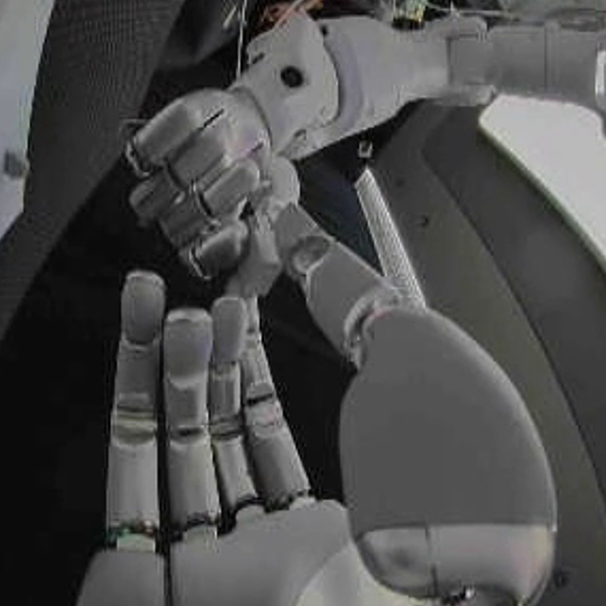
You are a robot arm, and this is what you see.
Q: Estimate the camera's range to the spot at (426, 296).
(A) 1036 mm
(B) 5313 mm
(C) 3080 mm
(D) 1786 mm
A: (D) 1786 mm
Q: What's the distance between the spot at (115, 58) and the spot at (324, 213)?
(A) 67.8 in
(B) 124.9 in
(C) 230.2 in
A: (A) 67.8 in
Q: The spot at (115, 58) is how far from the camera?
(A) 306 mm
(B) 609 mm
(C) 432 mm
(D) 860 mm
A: (A) 306 mm
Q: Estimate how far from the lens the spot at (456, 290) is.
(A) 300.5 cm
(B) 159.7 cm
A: (B) 159.7 cm
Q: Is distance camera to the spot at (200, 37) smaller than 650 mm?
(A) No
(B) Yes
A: (A) No
